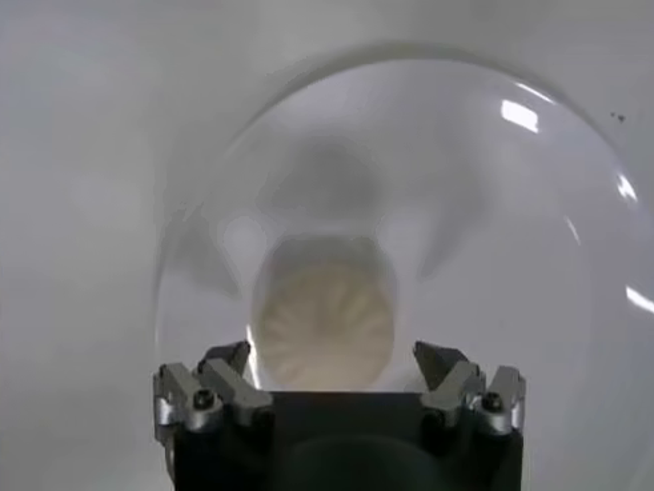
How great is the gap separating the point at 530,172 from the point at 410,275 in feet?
0.324

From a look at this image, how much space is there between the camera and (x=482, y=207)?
27.9 cm

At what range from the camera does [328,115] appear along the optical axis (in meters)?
0.253

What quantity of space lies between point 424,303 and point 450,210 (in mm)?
61

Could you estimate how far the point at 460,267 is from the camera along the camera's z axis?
0.280 m

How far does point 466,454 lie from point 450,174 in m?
0.179

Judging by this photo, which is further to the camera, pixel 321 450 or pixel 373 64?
pixel 373 64

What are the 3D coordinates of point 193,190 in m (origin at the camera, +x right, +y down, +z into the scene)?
(-0.081, -0.034, 0.263)

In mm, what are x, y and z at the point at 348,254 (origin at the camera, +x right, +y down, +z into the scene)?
(13, 5, 270)

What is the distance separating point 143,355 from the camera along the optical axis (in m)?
0.260

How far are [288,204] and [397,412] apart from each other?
5.66 inches

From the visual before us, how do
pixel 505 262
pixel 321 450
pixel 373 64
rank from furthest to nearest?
pixel 505 262 → pixel 373 64 → pixel 321 450

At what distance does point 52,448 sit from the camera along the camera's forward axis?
10.02 inches

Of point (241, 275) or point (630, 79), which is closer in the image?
point (241, 275)

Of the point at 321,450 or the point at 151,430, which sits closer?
the point at 321,450

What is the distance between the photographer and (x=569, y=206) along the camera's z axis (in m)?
0.278

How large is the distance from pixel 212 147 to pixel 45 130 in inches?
3.88

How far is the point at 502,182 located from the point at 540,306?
0.277 ft

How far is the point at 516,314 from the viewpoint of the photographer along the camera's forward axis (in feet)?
0.938

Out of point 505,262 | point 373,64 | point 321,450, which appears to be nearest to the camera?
point 321,450

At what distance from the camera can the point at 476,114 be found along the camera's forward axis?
265mm

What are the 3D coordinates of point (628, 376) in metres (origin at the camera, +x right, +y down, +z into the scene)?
(0.193, 0.084, 0.284)

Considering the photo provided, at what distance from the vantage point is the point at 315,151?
0.844ft
